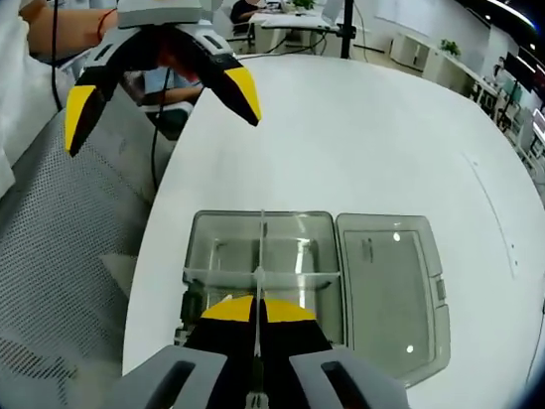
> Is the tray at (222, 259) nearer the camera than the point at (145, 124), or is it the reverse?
The tray at (222, 259)
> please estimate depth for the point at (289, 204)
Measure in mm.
Approximately 231 millimetres
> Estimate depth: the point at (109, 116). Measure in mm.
Approximately 189 millimetres
